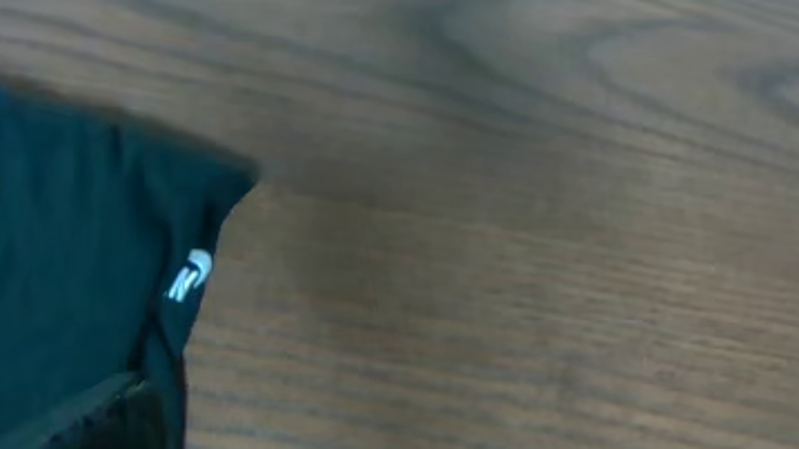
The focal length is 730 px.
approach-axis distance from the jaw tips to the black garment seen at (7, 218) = 18.0cm.
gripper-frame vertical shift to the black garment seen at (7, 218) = Down by 8.1cm.
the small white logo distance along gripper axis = 18.0cm.
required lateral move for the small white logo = Left.
